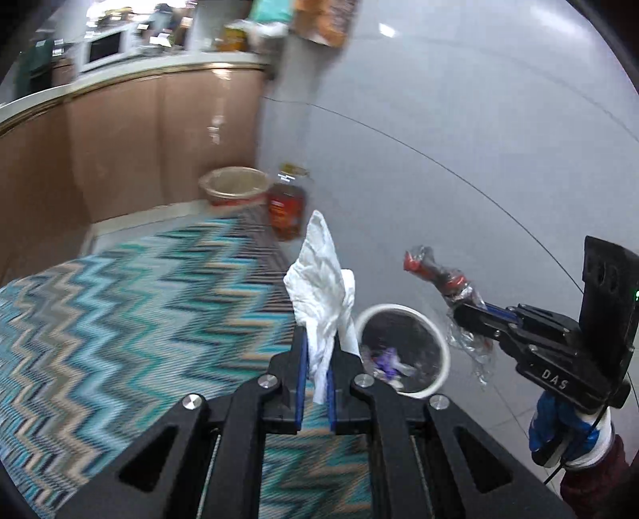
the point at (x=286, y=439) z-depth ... 17.6 centimeters.
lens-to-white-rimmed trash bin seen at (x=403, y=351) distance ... 64.1 centimeters.
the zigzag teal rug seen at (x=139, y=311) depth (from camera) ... 22.8 centimeters.
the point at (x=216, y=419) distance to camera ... 6.4 centimeters.
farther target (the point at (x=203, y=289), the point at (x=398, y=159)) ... The point at (x=398, y=159).
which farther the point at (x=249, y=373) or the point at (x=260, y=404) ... The point at (x=249, y=373).
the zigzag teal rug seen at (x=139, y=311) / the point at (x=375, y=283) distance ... 65.7 centimeters.
